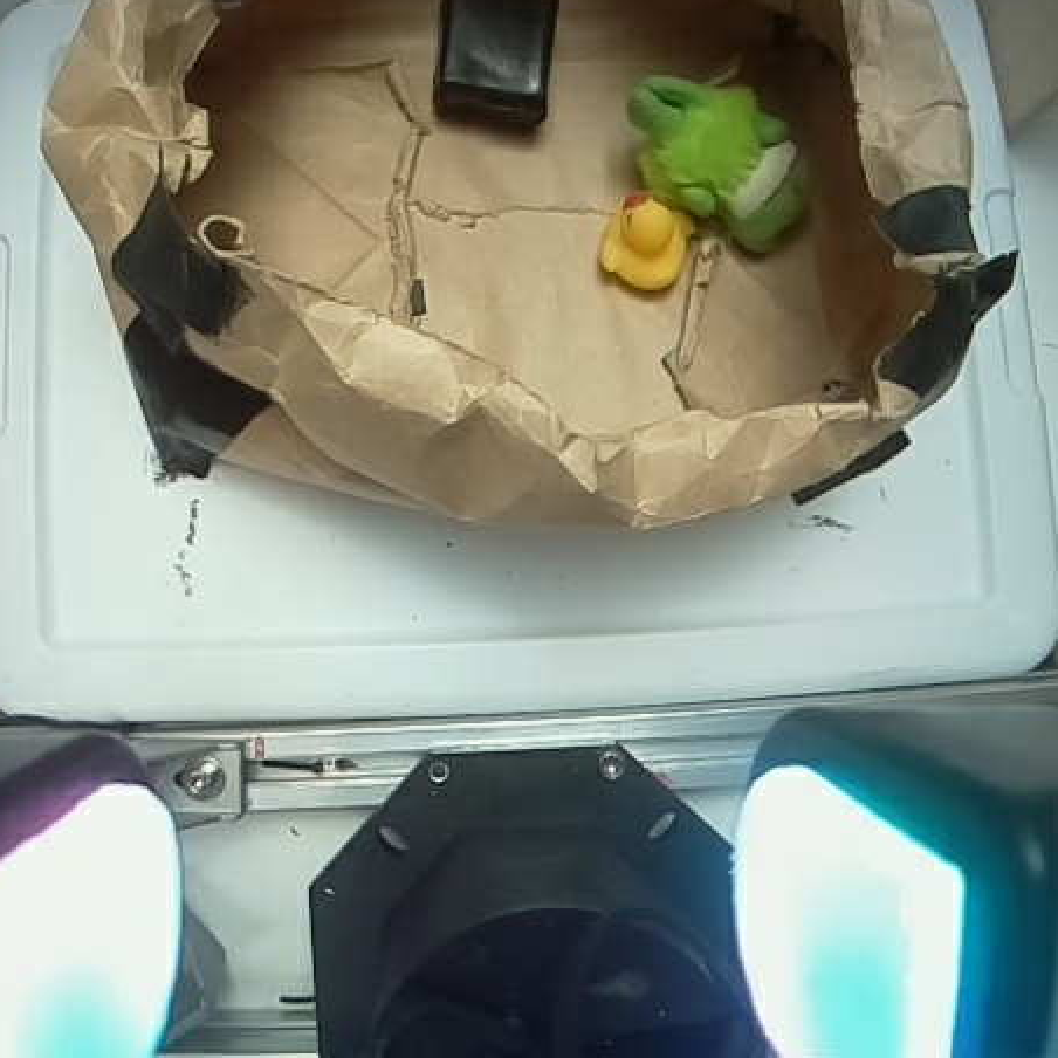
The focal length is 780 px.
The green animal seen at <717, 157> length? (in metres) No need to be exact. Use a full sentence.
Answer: In the real world, the longest dimension of the green animal seen at <717, 157> is about 0.07 m.
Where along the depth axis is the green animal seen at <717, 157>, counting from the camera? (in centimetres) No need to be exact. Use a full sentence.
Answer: The distance between the lens and the green animal seen at <717, 157> is 27 cm.
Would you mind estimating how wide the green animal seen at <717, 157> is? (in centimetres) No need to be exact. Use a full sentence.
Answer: In reality, the green animal seen at <717, 157> is 5 cm wide.
